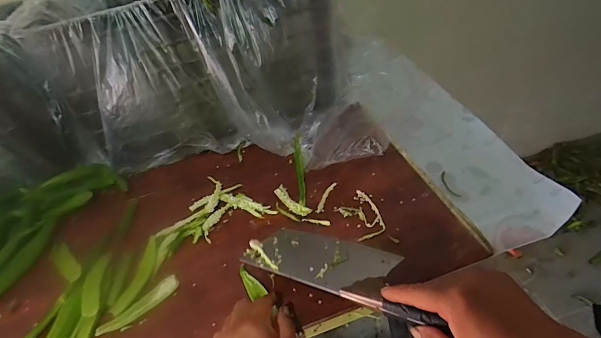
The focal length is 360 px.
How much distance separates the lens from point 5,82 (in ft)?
1.769

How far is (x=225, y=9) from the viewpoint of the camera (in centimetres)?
52.5

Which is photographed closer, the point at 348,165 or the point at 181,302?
the point at 181,302

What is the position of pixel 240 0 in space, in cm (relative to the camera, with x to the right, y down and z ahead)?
(-8.8, -24.7, 52.3)

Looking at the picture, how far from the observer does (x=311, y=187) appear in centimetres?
57.7

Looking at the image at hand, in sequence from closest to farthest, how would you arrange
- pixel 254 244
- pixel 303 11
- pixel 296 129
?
1. pixel 254 244
2. pixel 303 11
3. pixel 296 129

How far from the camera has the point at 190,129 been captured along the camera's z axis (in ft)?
1.994

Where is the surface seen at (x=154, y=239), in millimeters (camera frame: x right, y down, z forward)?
(-213, 103, 523)

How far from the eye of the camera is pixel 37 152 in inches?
23.58

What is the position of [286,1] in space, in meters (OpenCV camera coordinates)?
(-0.021, -0.246, 0.524)

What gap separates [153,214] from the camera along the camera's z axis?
0.573 metres

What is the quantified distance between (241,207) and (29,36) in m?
0.381

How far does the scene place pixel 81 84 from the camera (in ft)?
1.789

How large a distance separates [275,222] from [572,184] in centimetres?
157.7

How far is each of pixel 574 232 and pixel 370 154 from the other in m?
1.176

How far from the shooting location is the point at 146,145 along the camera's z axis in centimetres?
59.6

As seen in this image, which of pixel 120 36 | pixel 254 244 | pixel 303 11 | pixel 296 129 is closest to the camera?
pixel 254 244

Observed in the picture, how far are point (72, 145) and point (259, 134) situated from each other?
0.338m

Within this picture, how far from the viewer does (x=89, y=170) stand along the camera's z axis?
26.16 inches

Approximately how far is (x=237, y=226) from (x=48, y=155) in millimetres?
359

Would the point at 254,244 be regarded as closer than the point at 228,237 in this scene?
Yes

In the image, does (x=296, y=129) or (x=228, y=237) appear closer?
(x=228, y=237)

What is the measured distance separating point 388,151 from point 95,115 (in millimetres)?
500
